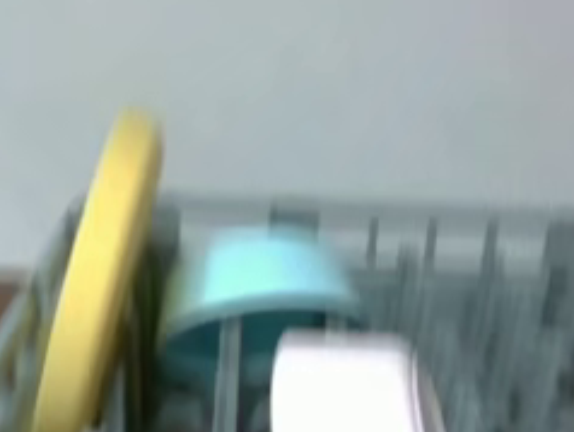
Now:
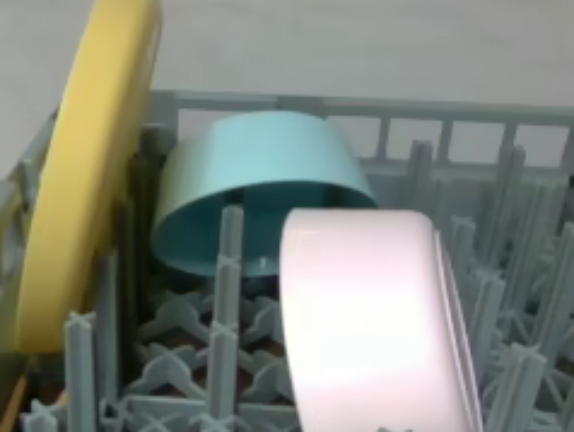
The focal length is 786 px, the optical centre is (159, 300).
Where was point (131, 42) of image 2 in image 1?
[138, 185]
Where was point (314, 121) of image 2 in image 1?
[305, 247]
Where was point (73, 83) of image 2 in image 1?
[86, 223]
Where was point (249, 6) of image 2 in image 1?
[246, 119]
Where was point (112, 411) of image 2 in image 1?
out of view
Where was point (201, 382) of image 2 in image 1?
out of view
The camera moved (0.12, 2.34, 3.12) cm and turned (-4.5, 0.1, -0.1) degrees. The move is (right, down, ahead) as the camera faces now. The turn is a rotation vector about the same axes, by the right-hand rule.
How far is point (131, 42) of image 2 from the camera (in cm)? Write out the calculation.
Same point in image 1: (138, 185)
Lens distortion: small
Without the rotation = (138, 185) rotated by (4.5, -0.1, 0.1) degrees = (137, 121)
Disparity in y = 121 - 42 = 79 px
Pixels from centre = 121 - 300 = -179 px
Depth = (focal length * move down - pixels from centre * move ahead) / disparity = (786 * 2.34 - (-179) * 3.12) / 79 = (1839.24 - (-558.48)) / 79 = 2397.72 / 79 = 30.4 cm
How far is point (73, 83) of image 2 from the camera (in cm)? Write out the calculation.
Same point in image 1: (86, 223)
Lens distortion: small
Without the rotation = (86, 223) rotated by (4.5, -0.1, 0.1) degrees = (84, 160)
Disparity in y = 160 - 83 = 77 px
Pixels from centre = 160 - 300 = -140 px
Depth = (focal length * move down - pixels from centre * move ahead) / disparity = (786 * 2.34 - (-140) * 3.12) / 77 = (1839.24 - (-436.8)) / 77 = 2276.04 / 77 = 29.6 cm
